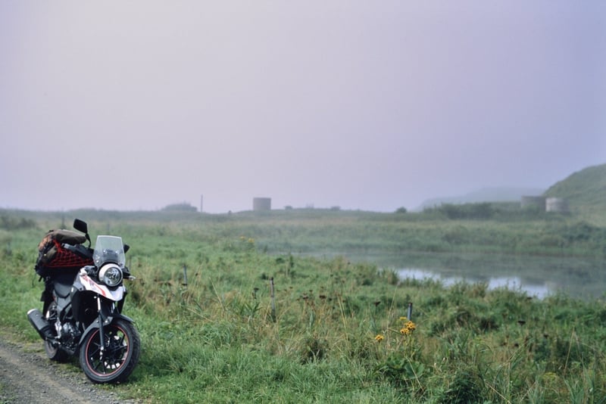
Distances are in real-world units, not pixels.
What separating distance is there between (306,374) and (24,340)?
403cm

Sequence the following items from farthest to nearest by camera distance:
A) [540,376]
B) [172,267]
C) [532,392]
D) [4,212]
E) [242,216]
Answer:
[242,216]
[4,212]
[172,267]
[540,376]
[532,392]

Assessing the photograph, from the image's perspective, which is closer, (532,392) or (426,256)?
(532,392)

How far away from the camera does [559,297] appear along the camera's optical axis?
52.6ft

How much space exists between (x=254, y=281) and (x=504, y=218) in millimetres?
40590

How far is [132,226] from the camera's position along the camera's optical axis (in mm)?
30203

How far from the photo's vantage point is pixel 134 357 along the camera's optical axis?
5.19 meters

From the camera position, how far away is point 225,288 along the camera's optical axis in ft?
34.6

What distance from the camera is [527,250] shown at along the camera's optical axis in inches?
1578

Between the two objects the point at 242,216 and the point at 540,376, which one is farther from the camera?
the point at 242,216

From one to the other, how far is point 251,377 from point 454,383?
1986 mm

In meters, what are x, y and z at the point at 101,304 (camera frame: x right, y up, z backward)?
(-2.00, -1.02, -5.36)

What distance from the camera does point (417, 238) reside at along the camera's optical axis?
42438mm

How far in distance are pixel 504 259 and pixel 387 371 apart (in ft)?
107

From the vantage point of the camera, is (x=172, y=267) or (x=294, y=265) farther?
(x=294, y=265)

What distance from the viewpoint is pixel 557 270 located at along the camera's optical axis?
1173 inches

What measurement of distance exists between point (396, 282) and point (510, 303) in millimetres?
4511

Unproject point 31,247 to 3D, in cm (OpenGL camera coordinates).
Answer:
(-900, -149, -1789)

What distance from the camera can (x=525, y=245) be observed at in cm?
4069

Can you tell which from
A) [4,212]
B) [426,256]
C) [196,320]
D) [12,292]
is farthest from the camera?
[426,256]

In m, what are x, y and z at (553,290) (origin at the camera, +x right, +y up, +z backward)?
(9.09, -3.20, -19.59)

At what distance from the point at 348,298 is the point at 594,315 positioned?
6.77 meters

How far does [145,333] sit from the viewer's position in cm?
694
